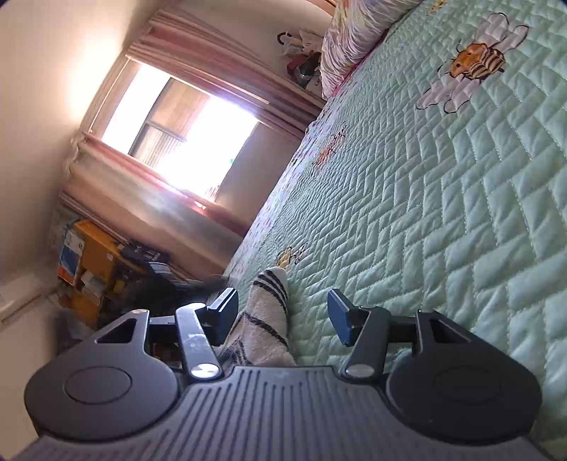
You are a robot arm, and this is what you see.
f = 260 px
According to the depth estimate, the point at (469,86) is 0.126 m from the camera.
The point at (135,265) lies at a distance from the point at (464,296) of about 2.388 m.
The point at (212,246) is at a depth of 2.246 m.
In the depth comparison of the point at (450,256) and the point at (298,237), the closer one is the point at (450,256).
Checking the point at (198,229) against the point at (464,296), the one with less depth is the point at (464,296).
